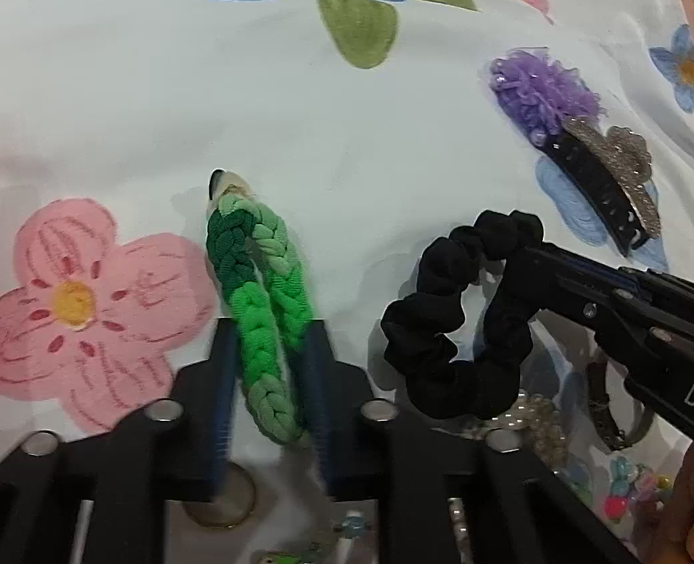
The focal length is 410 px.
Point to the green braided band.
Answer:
(262,297)

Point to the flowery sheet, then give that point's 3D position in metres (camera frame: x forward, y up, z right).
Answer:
(155, 89), at (0.137, 0.075, -0.074)

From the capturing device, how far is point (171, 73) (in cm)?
14.1

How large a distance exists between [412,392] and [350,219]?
66 mm

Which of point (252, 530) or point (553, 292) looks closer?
point (252, 530)

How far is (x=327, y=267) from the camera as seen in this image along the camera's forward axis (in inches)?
5.59

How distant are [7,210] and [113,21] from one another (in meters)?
0.10

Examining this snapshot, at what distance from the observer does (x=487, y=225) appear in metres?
0.15

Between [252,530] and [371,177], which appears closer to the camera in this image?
[252,530]

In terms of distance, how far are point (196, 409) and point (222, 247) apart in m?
0.05

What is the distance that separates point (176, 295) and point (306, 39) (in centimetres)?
13.6

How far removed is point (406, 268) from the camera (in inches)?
6.05

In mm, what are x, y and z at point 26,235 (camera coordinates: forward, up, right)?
(108, 13, -107)

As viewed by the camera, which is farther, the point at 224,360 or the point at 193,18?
the point at 193,18

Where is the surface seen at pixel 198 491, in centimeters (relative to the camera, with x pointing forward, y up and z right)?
(6.8, -4.1, -2.6)

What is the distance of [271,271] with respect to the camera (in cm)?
12.2

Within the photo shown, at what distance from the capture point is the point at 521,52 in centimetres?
22.1

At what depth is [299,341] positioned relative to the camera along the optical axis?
0.12 metres

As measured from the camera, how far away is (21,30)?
0.384ft
